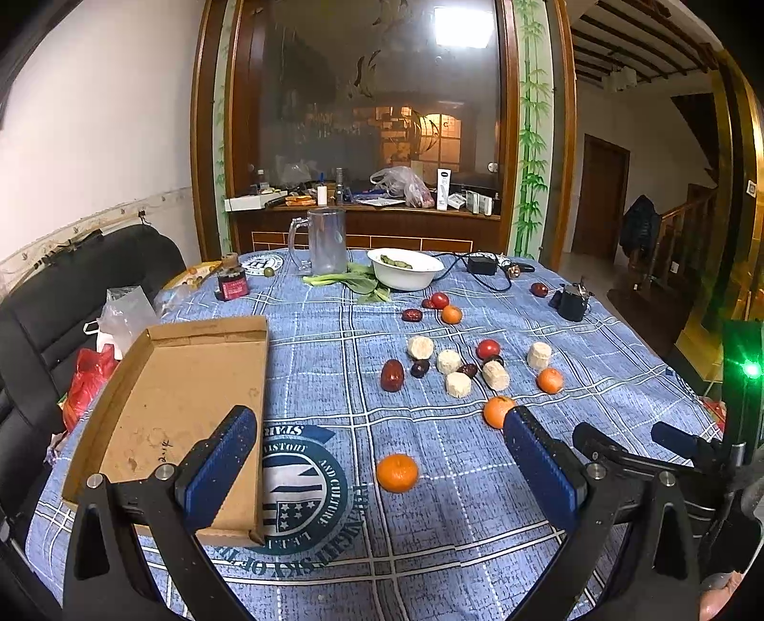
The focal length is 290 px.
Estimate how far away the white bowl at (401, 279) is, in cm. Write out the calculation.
True size ≈ 11.9 cm
Edge pixels: (372, 265), (435, 275)
Apparent size = sqrt((435 - 372)^2 + (275 - 265)^2) = 64 px
Depth = focal length * true size / apparent size = 290 * 11.9 / 64 = 53.9 cm
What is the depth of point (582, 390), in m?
0.315
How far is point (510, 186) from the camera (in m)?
0.959
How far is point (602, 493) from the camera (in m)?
0.050
